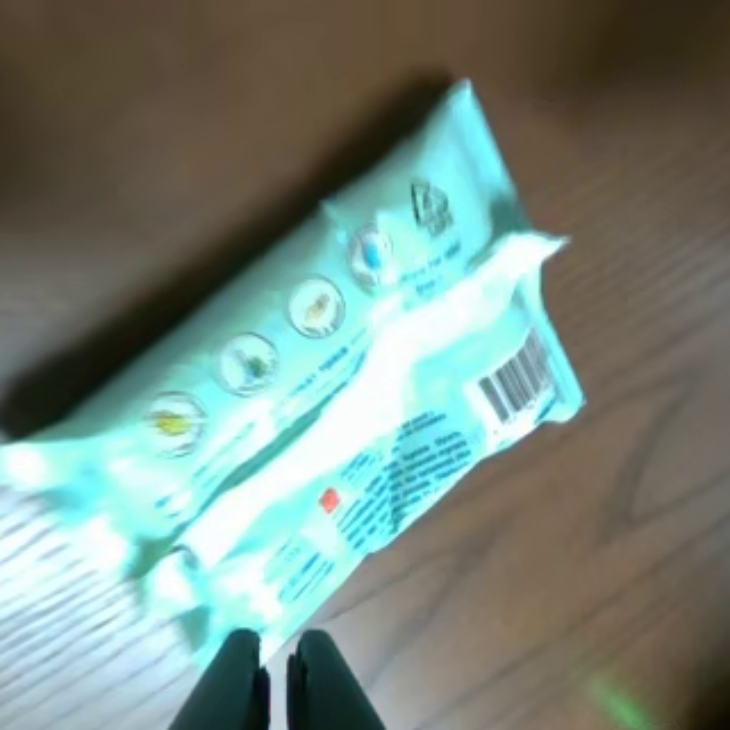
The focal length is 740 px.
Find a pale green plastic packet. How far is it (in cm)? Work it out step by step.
Position in the image: (367, 365)
Edge pixels: (119, 565), (537, 232)
Size in pixels = √((537 − 119)² + (565 − 232)²) = 534 px
Physical size ≈ 12.4 cm
Distance from the camera = focal length × physical size / size in pixels = 740 × 12.4 / 534 = 17.2 cm
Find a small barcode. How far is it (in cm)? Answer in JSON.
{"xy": [519, 383], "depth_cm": 17.5}
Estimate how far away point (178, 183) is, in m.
0.154
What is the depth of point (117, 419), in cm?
14.6
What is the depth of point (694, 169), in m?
0.220
